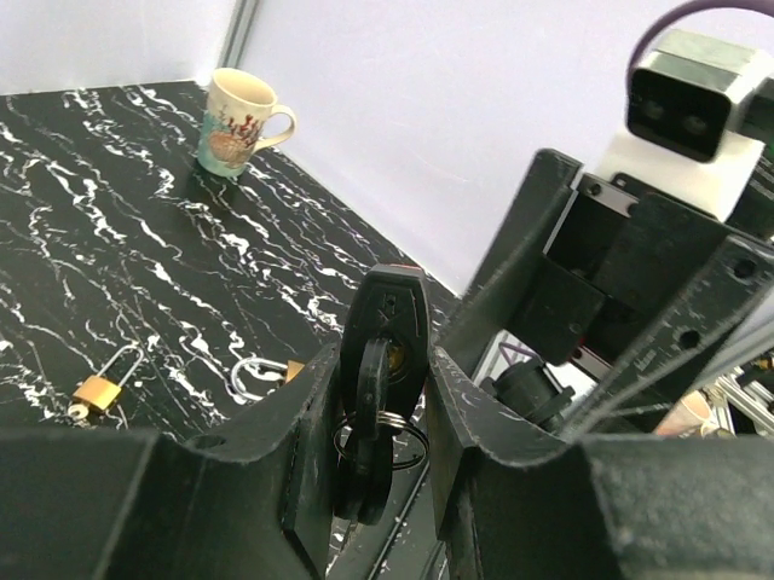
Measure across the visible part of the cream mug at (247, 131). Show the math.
Physical size ≈ 14.3 cm
Edge pixels: (240, 173), (257, 79)
Size in pixels = sqrt((257 - 240)^2 + (173 - 79)^2) = 96 px
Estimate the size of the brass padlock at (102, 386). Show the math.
Physical size ≈ 9.1 cm
Edge pixels: (75, 418), (138, 346)
Size in pixels = sqrt((138 - 75)^2 + (418 - 346)^2) = 96 px
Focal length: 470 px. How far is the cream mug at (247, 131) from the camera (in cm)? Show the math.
Depth = focal length * physical size / size in pixels = 470 * 14.3 / 96 = 70.0 cm
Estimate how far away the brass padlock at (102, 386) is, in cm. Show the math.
Depth = focal length * physical size / size in pixels = 470 * 9.1 / 96 = 44.6 cm
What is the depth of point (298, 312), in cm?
63.2
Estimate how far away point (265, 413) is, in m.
0.087
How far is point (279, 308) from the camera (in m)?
0.619
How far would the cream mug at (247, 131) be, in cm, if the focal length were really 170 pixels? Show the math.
Depth = focal length * physical size / size in pixels = 170 * 14.3 / 96 = 25.3 cm
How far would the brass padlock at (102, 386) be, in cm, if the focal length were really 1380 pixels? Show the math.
Depth = focal length * physical size / size in pixels = 1380 * 9.1 / 96 = 130.8 cm
